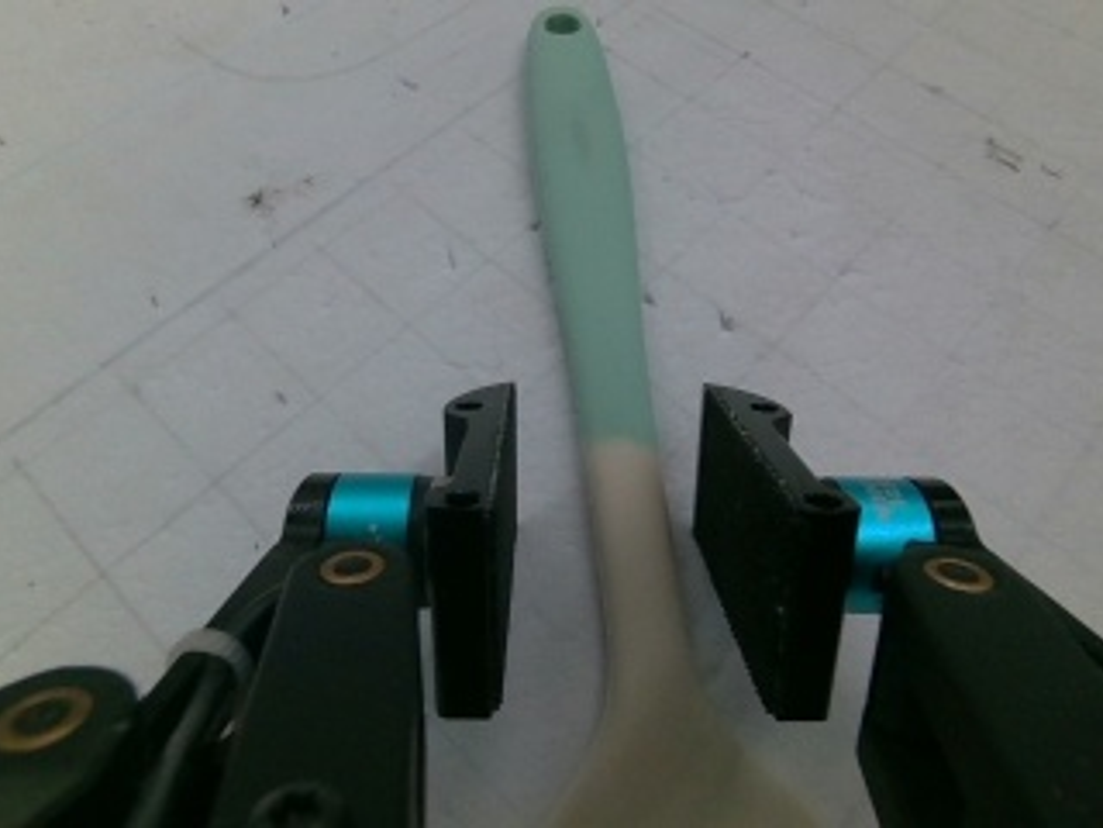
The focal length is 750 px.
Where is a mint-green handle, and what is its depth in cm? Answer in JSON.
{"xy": [577, 132], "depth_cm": 14.2}
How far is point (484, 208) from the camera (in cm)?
14.1
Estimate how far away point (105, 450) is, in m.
0.116
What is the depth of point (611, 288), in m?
0.127
